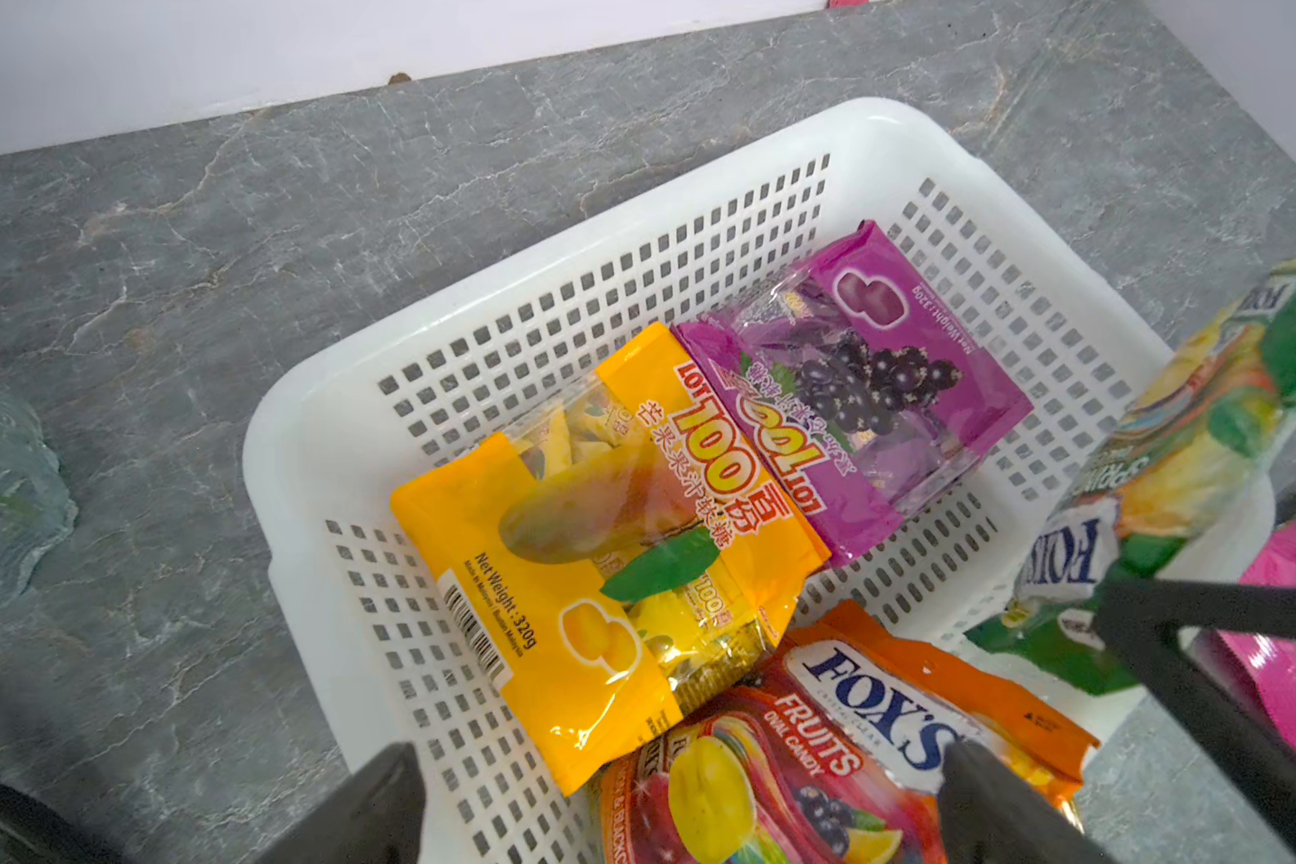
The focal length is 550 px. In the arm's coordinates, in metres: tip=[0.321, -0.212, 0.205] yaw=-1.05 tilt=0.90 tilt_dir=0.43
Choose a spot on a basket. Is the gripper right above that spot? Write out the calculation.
Basket: at (562, 256)
Where the gripper would land: (637, 745)
Error right in the image: about -0.039 m
Error up in the image: about 0.180 m
Image right, in the arm's axes = (cos(yaw), sin(yaw)) = (cos(-1.05), sin(-1.05)) = (0.498, -0.867)
Image up, in the arm's axes = (-sin(yaw), cos(yaw)) = (0.867, 0.498)
Move = error right * image right + error up * image up = -0.039 * (0.498, -0.867) + 0.180 * (0.867, 0.498) = (0.137, 0.123) m
New position = tip + move = (0.321, -0.212) + (0.137, 0.123) = (0.458, -0.089) m
Distance to move = sqrt(0.137^2 + 0.123^2) = 0.184 m
Lined up (within 0.02 m)? 0.184 >= 0.02, so no
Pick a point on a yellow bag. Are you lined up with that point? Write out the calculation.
Yellow bag: at (579, 570)
Where the gripper would land: (637, 745)
Error right in the image: about -0.025 m
Error up in the image: about 0.061 m
Image right, in the arm's axes = (cos(yaw), sin(yaw)) = (cos(-1.05), sin(-1.05)) = (0.498, -0.867)
Image up, in the arm's axes = (-sin(yaw), cos(yaw)) = (0.867, 0.498)
Move = error right * image right + error up * image up = -0.025 * (0.498, -0.867) + 0.061 * (0.867, 0.498) = (0.040, 0.052) m
New position = tip + move = (0.321, -0.212) + (0.040, 0.052) = (0.361, -0.160) m
Distance to move = sqrt(0.040^2 + 0.052^2) = 0.066 m
Lined up (within 0.02 m)? 0.066 >= 0.02, so no
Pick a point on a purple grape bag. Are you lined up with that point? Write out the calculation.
Purple grape bag: at (861, 382)
Where the gripper would land: (637, 745)
Error right in the image: about 0.106 m
Error up in the image: about 0.151 m
Image right, in the arm's axes = (cos(yaw), sin(yaw)) = (cos(-1.05), sin(-1.05)) = (0.498, -0.867)
Image up, in the arm's axes = (-sin(yaw), cos(yaw)) = (0.867, 0.498)
Move = error right * image right + error up * image up = 0.106 * (0.498, -0.867) + 0.151 * (0.867, 0.498) = (0.184, -0.017) m
New position = tip + move = (0.321, -0.212) + (0.184, -0.017) = (0.505, -0.229) m
Distance to move = sqrt(0.184^2 + (-0.017)^2) = 0.185 m
Lined up (within 0.02 m)? 0.185 >= 0.02, so no
